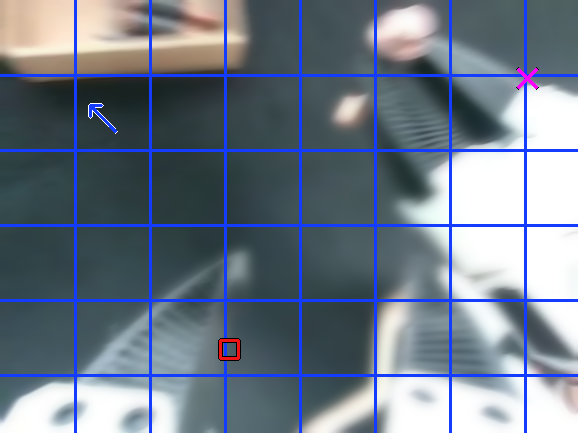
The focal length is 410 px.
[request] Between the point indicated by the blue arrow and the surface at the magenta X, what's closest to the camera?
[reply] the point indicated by the blue arrow
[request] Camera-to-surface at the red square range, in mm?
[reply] around 302 millimetres
